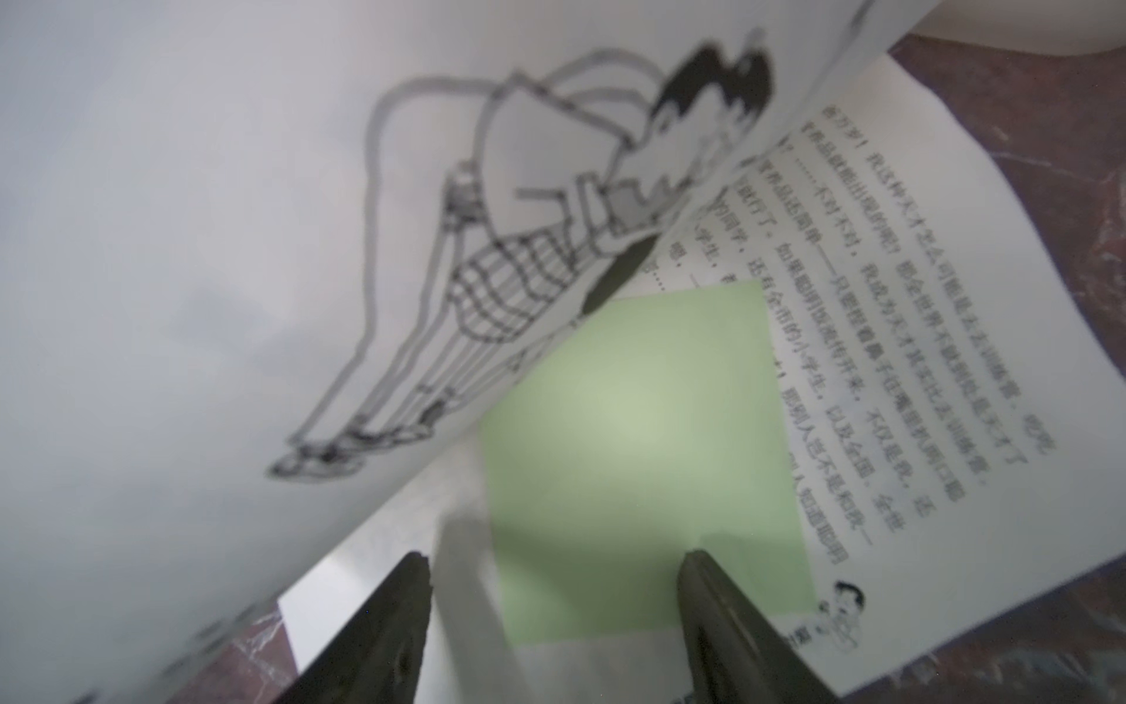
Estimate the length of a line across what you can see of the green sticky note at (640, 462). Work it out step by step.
True span ≈ 7.5 cm
Endpoints: (487, 481), (786, 445)
Span in pixels = √((786 − 487)² + (481 − 445)²) = 301 px
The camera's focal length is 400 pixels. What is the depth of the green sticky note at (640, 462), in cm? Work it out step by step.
Distance from the camera = focal length × true span / span in pixels = 400 × 7.5 / 301 = 10.0 cm
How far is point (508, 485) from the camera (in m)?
0.10
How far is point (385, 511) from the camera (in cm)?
10.4
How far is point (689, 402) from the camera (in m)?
0.10
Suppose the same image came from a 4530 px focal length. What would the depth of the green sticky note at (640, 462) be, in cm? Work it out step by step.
Distance from the camera = focal length × true span / span in pixels = 4530 × 7.5 / 301 = 112.9 cm
